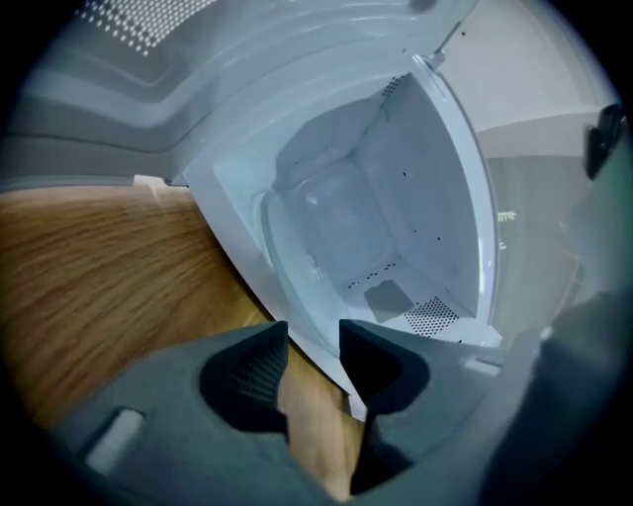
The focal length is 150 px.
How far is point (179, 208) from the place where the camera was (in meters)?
0.098

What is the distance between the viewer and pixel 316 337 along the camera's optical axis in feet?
0.432

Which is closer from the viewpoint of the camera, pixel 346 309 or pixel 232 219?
pixel 232 219

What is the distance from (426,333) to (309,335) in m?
0.167

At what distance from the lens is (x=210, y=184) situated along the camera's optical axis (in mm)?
90

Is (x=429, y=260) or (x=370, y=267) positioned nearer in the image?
(x=429, y=260)

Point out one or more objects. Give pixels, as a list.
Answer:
- clear turntable plate (307, 237)

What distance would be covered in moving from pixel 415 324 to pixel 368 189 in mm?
287

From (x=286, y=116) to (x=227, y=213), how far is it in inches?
3.41

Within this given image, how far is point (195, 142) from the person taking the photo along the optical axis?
0.066 m

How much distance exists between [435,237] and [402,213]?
0.286 feet

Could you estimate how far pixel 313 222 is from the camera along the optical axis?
35.8 cm

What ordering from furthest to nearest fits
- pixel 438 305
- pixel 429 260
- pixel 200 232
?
pixel 429 260 → pixel 438 305 → pixel 200 232

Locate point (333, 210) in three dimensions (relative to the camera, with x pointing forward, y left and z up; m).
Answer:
(0.346, -0.043, 0.096)

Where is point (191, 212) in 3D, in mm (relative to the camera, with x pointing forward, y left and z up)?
(110, 112, 34)

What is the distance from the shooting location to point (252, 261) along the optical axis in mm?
108

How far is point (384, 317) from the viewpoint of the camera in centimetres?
22.8

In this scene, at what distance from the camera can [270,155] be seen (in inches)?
6.23
